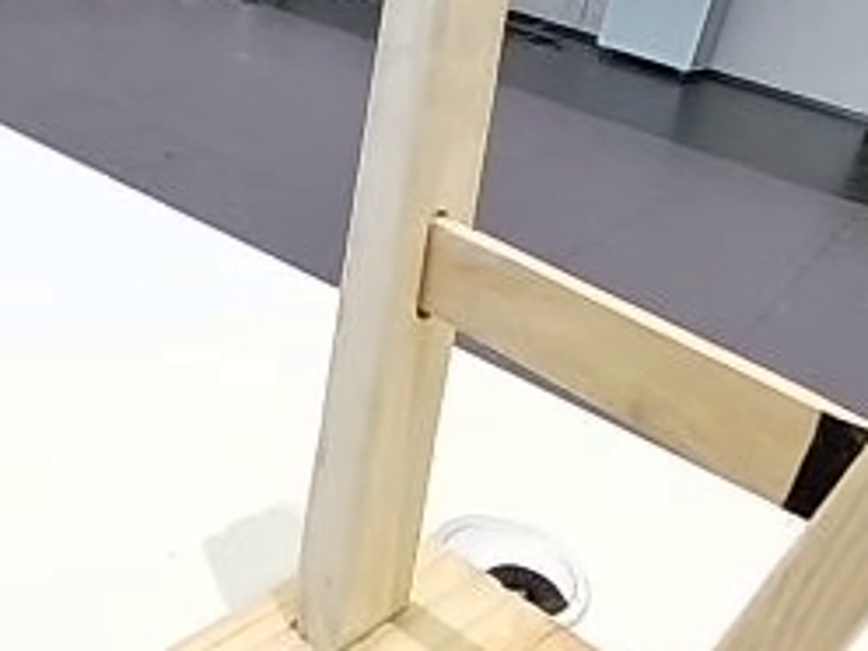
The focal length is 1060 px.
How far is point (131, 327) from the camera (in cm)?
48.5
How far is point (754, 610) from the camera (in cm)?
22.7
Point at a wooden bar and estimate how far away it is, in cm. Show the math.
Location: (687, 397)
Edges: (607, 416), (657, 315)
Apparent span = √((657 − 607)² + (416 − 315)²) = 113 px
True span ≈ 2.8 cm
Depth = focal length × true span / apparent span = 1060 × 2.8 / 113 = 26.3 cm
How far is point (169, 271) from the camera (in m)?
0.550
